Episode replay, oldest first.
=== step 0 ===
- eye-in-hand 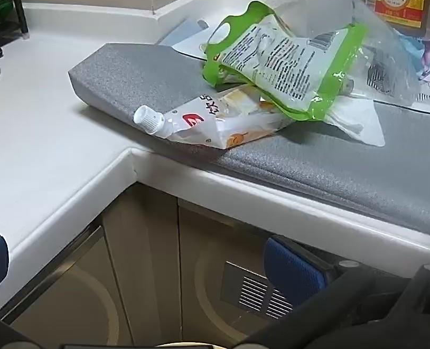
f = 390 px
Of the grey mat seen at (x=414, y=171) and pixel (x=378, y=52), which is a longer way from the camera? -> pixel (x=378, y=52)
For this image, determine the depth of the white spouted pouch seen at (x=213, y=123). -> around 29.8 cm
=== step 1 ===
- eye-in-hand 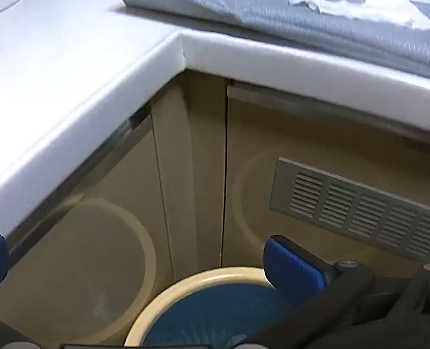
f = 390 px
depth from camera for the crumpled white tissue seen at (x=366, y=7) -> around 36.3 cm
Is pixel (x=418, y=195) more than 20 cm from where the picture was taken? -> yes
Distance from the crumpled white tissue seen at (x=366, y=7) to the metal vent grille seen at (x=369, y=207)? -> around 20.2 cm
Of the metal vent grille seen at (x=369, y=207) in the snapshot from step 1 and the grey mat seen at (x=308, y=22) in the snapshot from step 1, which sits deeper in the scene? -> the metal vent grille
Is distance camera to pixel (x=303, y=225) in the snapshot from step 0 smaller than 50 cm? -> yes
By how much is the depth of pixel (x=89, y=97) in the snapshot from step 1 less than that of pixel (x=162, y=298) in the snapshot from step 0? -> 28.3 cm
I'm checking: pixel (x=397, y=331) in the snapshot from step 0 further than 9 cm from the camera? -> no
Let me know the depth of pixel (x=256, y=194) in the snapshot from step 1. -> around 46.4 cm
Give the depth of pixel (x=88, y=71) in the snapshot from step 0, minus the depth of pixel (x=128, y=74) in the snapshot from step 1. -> 6.9 cm
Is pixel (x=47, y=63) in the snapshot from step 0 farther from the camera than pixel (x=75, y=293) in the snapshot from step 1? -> yes
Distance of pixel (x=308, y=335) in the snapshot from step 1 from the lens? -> around 6.8 cm
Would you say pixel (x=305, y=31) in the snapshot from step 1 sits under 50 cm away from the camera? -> yes
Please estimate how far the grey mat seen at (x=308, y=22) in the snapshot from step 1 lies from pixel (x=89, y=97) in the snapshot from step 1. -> around 17.9 cm
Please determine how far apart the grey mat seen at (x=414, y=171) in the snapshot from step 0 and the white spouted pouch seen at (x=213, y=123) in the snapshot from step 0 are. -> around 17.8 cm
